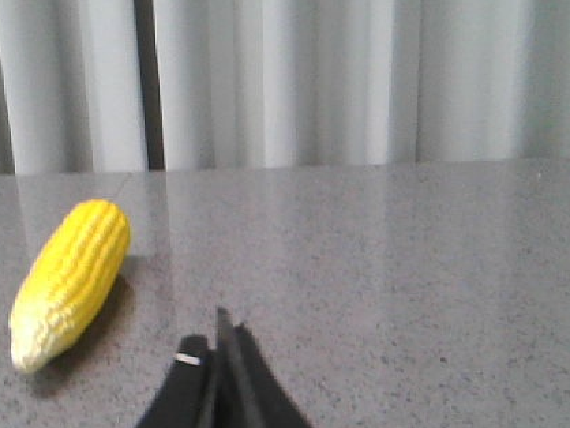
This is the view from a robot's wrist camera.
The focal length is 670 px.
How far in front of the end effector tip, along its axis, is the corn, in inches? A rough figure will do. 9 inches
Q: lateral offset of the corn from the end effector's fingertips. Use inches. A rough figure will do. 3 inches to the left
